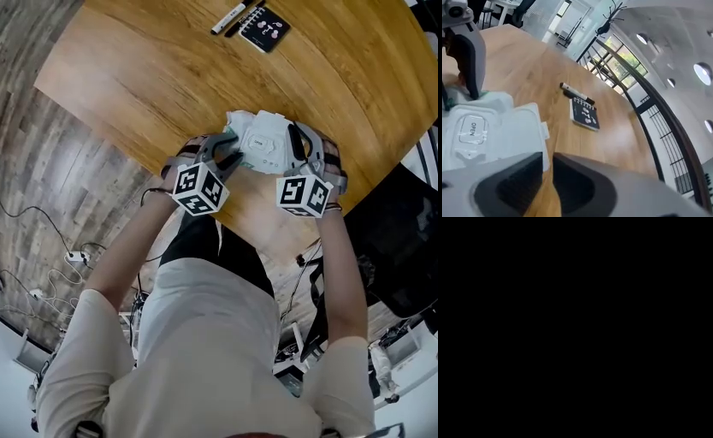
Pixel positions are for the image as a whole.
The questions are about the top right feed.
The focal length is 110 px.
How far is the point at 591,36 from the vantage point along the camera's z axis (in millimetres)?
2153

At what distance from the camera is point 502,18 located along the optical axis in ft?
3.343

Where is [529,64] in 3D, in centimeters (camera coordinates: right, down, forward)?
(-15.1, -14.2, 30.8)

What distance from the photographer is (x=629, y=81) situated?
6.841 meters

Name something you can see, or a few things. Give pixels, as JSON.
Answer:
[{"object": "lid", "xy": [516, 126]}]

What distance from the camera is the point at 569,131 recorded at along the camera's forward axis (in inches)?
10.16

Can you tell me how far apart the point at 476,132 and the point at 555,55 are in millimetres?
502

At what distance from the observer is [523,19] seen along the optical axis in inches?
68.14

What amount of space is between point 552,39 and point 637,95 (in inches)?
250.97

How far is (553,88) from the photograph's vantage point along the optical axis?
0.315 metres

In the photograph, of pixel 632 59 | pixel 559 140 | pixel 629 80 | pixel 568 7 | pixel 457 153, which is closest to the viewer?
pixel 457 153

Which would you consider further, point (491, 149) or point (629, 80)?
point (629, 80)

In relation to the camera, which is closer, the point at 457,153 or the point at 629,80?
the point at 457,153

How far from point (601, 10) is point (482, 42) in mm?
3012

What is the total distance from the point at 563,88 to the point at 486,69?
9.02 inches

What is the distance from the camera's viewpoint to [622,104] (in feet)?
2.276

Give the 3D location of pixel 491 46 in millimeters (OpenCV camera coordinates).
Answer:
(-262, -199, 238)

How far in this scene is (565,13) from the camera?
3634 millimetres
